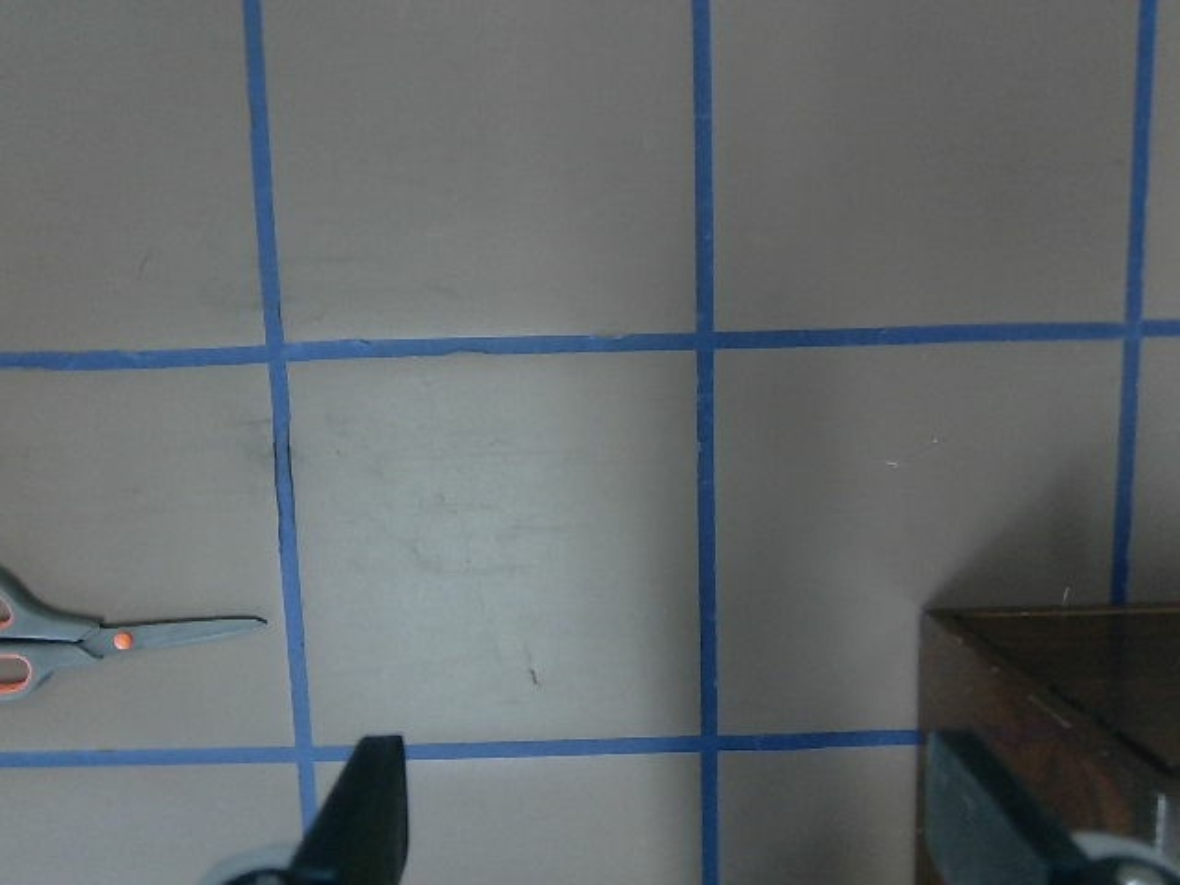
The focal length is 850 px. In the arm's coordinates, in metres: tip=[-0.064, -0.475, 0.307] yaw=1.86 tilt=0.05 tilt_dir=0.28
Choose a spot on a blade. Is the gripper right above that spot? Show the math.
Blade: at (124, 637)
Spot straight below the gripper: (618, 464)
Offset right in the picture ≈ -0.277 m
Offset up in the picture ≈ -0.095 m
Picture right, in the arm's axes = (cos(yaw), sin(yaw)) = (cos(1.86), sin(1.86)) = (-0.285, 0.958)
Picture up, in the arm's axes = (-sin(yaw), cos(yaw)) = (-0.958, -0.285)
Move = offset right · picture right + offset up · picture up = -0.277 · (-0.285, 0.958) + (-0.095) · (-0.958, -0.285) = (0.170, -0.238) m
New position = tip + move = (-0.064, -0.475) + (0.170, -0.238) = (0.106, -0.713) m
Distance to move = √(0.170² + (-0.238)²) = 0.292 m
Lined up (within 0.02 m)? 0.292 ≥ 0.02, so no
